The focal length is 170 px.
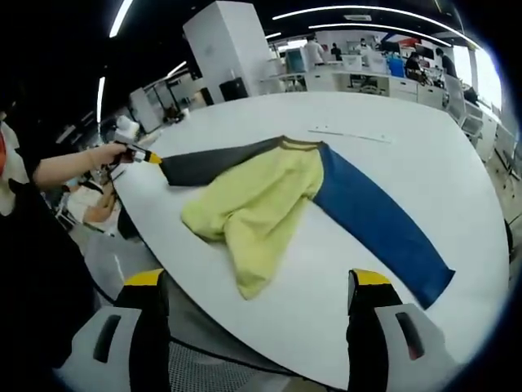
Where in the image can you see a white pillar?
(232, 45)

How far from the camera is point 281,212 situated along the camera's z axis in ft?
1.040

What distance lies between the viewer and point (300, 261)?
251 millimetres

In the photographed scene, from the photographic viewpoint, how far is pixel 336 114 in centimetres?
60.4

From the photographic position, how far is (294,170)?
389 mm

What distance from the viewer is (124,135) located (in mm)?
355

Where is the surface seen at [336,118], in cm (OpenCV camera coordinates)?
(30.3, -29.8, 56.6)

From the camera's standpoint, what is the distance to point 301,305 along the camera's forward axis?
20.0cm

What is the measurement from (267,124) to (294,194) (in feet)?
1.518

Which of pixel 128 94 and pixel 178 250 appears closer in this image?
pixel 178 250

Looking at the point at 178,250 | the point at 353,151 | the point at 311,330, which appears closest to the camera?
the point at 311,330

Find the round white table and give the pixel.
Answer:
[407, 147]

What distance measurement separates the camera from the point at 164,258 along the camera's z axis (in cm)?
32.9

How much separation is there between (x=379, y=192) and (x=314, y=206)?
0.475 ft

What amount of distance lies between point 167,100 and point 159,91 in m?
0.499

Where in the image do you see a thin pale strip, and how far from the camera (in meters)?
(351, 133), 0.470 meters

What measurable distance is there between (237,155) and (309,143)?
0.220 meters

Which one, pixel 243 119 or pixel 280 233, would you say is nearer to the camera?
pixel 280 233

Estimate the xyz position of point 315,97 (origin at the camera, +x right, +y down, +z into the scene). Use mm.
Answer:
(325, -566, 833)

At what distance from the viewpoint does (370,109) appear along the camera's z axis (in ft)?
1.880
